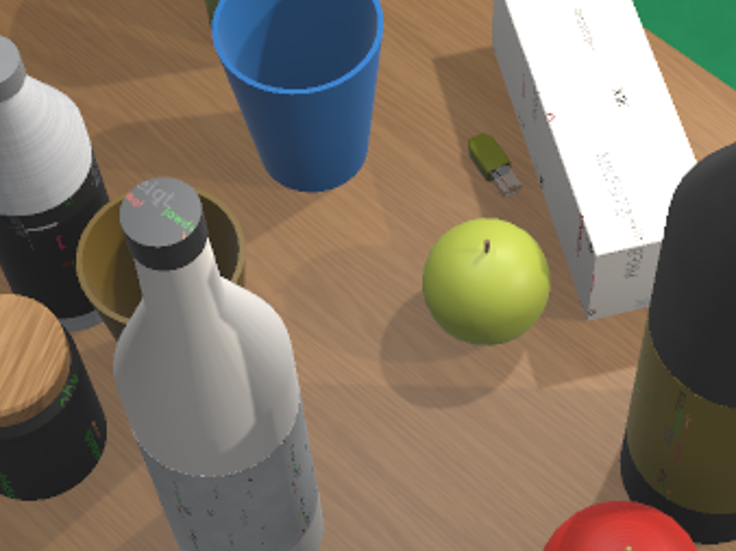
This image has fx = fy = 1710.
From where the picture was taken, the plug @ (493, 164) is about 38.6 inches away.
In this image, the depth of the bottle @ (27, 175) is roughly 32.6 inches.
As the crow flies, the plug @ (493, 164) to the bottle @ (27, 175) is 11.0 inches.
